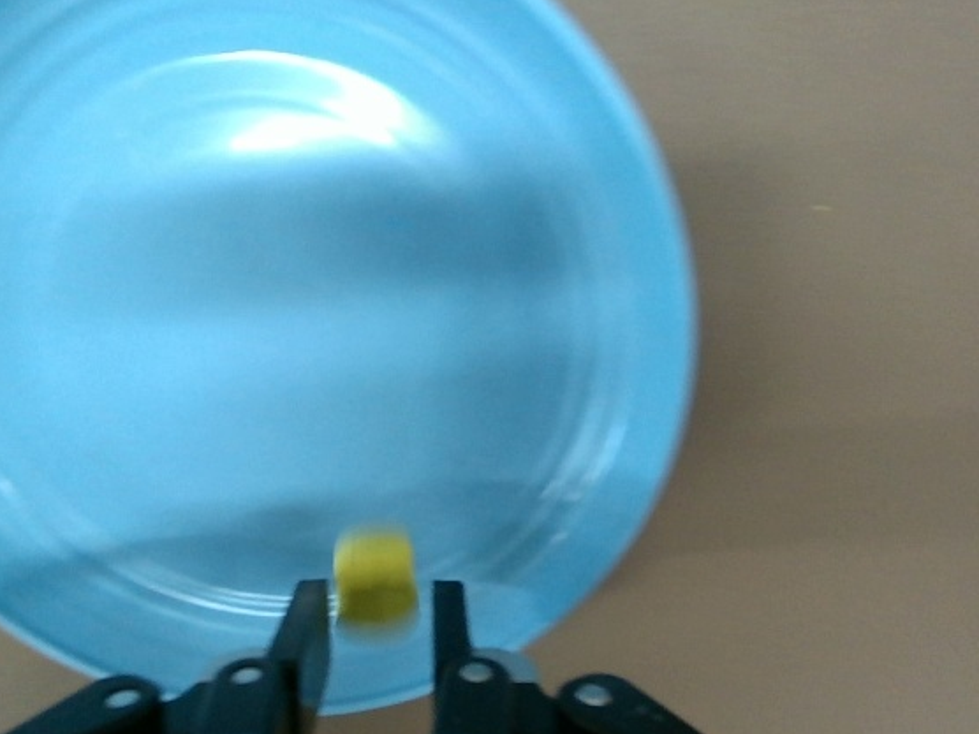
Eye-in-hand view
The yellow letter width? 0.7 in.
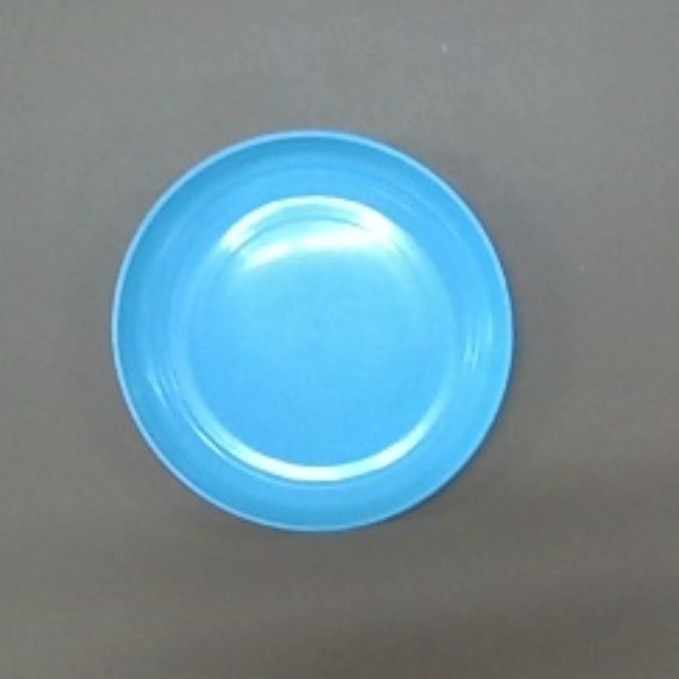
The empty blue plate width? 7.9 in.
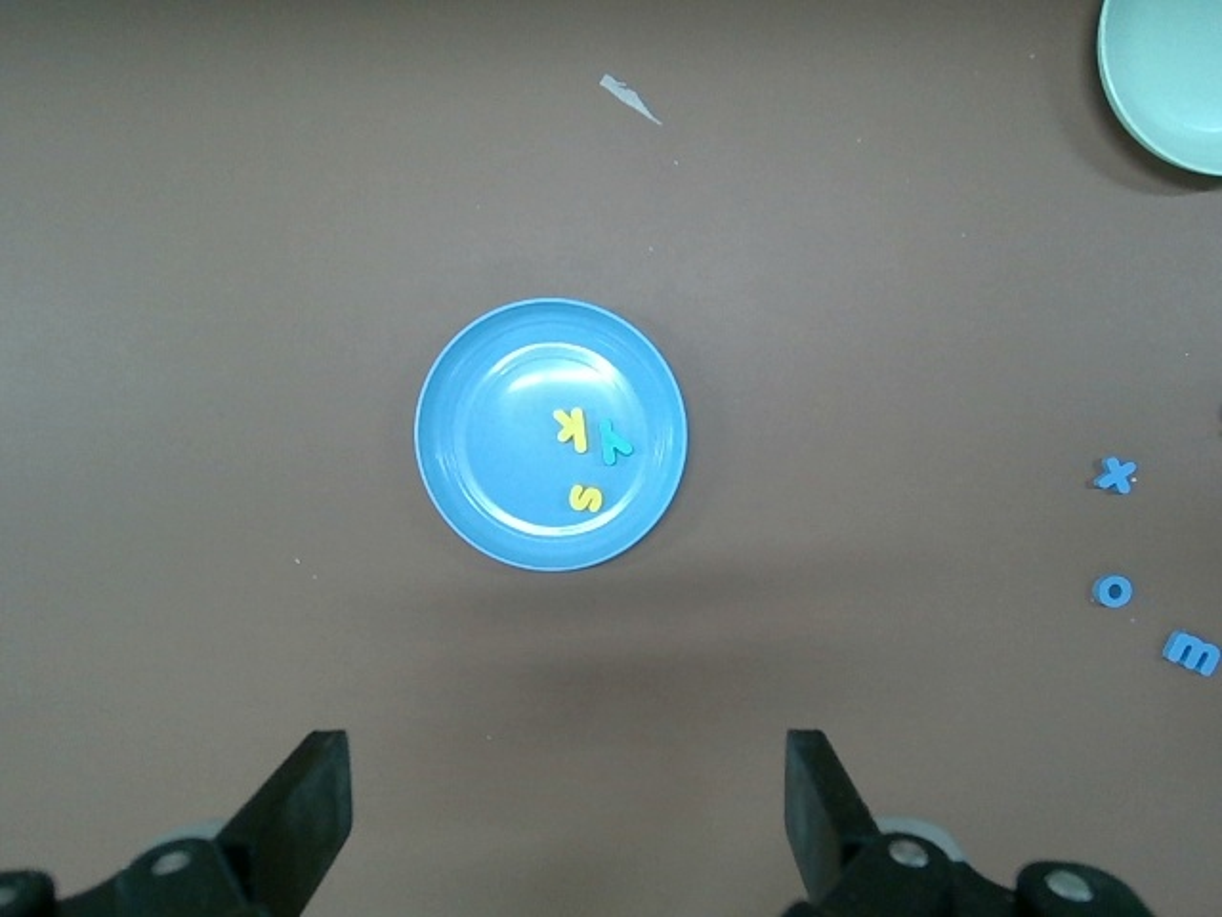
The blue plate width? 7.8 in.
